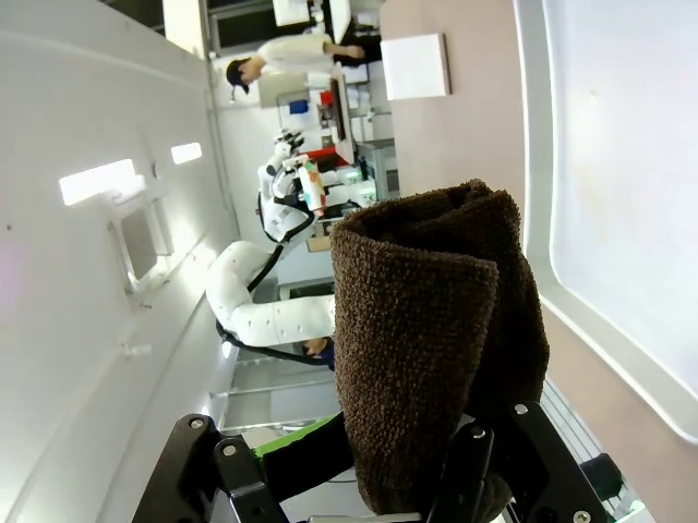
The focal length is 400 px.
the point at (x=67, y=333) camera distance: 1862 mm.
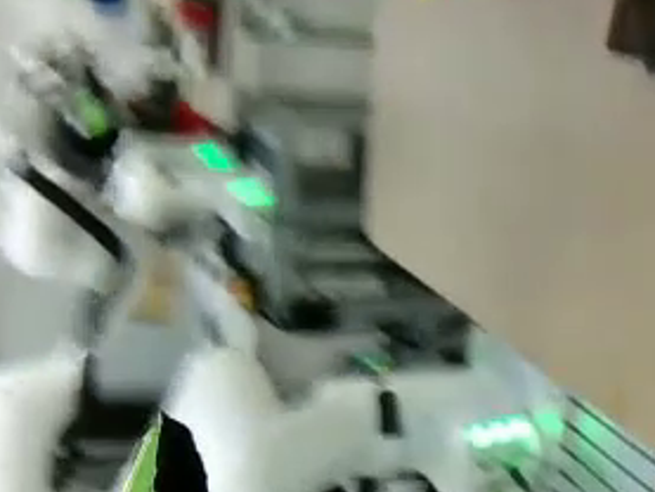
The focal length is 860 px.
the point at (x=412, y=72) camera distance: 970 mm.
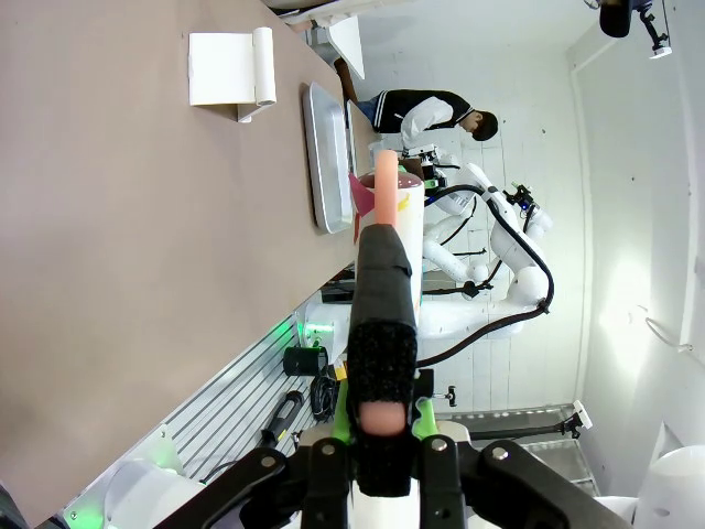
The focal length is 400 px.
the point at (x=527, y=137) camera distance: 3737 mm.
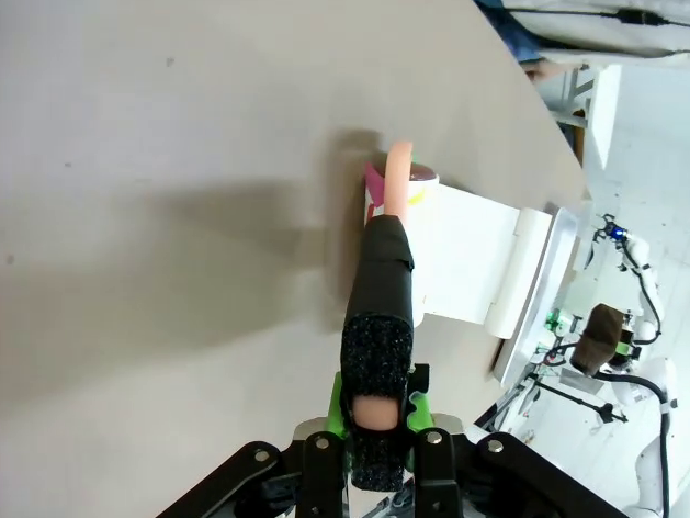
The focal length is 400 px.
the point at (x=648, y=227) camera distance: 2994 mm.
